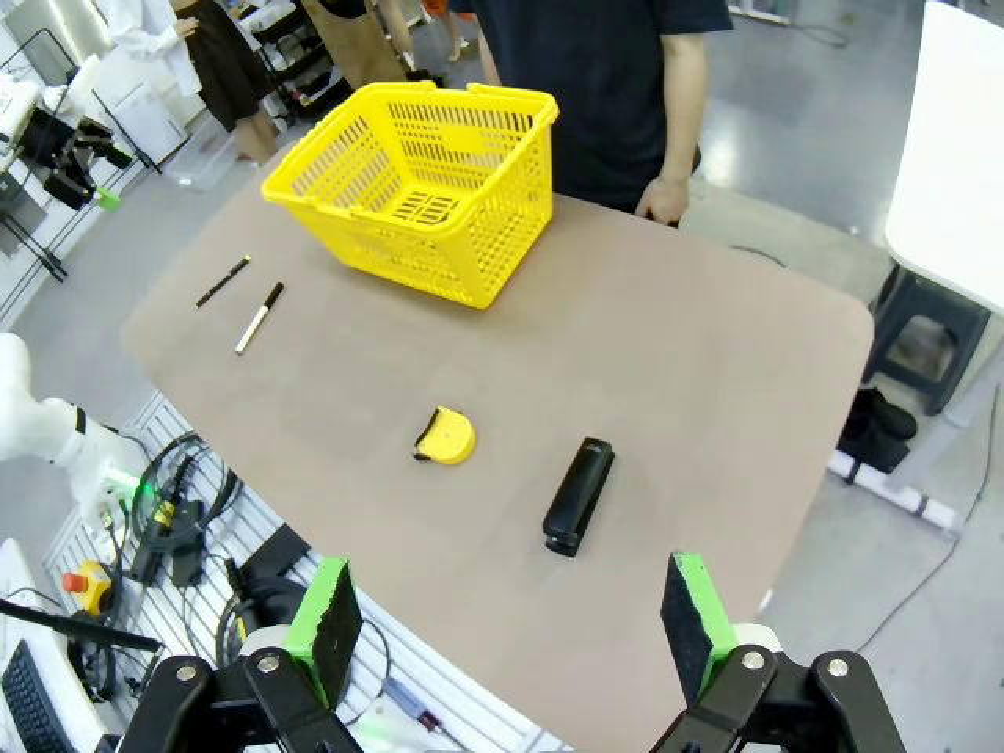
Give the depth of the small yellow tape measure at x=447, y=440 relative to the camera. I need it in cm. Roughly 62.3 cm
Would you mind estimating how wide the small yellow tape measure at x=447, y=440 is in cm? Roughly 5.9 cm
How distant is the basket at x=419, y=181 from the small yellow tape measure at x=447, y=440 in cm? Roughly 48.5 cm
